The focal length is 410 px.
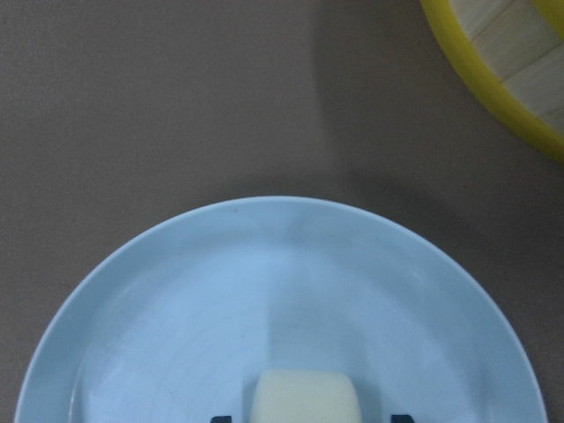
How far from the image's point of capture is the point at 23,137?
0.550 feet

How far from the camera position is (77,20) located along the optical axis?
16.8cm

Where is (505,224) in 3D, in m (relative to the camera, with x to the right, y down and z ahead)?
(0.089, 0.004, 0.162)

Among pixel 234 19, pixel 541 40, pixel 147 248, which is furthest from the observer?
pixel 234 19

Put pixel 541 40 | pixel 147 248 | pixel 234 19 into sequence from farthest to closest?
pixel 234 19, pixel 147 248, pixel 541 40

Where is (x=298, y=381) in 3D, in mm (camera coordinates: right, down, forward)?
(6, 63, 154)

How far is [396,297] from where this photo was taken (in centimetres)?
15.5

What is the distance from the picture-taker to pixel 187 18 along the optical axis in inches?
6.57

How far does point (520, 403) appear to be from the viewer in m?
0.141

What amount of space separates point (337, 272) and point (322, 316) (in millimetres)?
18

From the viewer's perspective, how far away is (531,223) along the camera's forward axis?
0.162 metres

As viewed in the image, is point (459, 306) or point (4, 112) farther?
point (4, 112)

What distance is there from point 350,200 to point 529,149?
74mm

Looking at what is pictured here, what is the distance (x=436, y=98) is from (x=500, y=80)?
25mm

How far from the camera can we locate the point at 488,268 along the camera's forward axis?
16.2 centimetres

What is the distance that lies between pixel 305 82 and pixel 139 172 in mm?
76

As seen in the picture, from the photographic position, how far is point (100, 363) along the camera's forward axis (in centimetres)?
15.8

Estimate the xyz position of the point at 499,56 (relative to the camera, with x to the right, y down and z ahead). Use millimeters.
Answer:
(73, -53, 137)

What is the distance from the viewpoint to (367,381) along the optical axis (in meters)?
0.158

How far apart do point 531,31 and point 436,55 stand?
0.048m

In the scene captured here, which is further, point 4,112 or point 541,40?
point 4,112

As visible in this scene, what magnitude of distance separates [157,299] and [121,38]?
0.107 m

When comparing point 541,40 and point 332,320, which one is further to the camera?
point 332,320
